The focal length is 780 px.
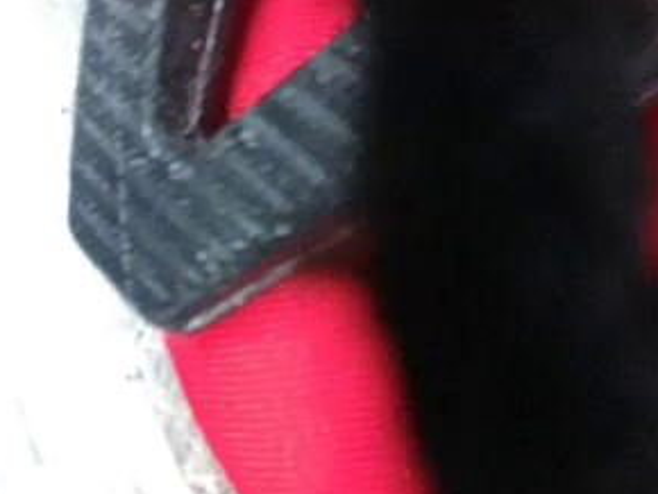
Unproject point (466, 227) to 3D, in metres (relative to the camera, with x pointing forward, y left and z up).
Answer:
(0.091, -0.016, 0.002)

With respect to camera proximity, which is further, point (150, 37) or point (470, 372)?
point (470, 372)

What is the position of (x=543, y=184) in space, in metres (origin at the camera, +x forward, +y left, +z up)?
(0.093, -0.026, 0.008)

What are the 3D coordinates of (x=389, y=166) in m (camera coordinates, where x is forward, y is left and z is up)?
(0.052, -0.004, 0.005)

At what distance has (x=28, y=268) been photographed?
0.096 meters

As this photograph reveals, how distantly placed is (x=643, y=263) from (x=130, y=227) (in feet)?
0.211

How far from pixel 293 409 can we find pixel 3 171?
56 millimetres

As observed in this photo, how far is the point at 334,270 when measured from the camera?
70mm

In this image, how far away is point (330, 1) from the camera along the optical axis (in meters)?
0.064

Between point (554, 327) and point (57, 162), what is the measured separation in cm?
6.7

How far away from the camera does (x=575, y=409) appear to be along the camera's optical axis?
0.093 meters

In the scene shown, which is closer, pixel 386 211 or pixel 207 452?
pixel 386 211

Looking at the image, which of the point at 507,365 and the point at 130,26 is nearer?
the point at 130,26

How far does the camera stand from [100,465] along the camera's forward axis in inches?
3.70

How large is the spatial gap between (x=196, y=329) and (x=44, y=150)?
0.143 ft

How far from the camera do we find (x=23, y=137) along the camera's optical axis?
0.097 m

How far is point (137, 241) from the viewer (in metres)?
0.064

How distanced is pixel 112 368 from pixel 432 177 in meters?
0.059

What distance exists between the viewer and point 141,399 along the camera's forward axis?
0.311 feet

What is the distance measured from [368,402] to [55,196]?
52mm

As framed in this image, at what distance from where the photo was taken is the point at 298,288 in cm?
6.9
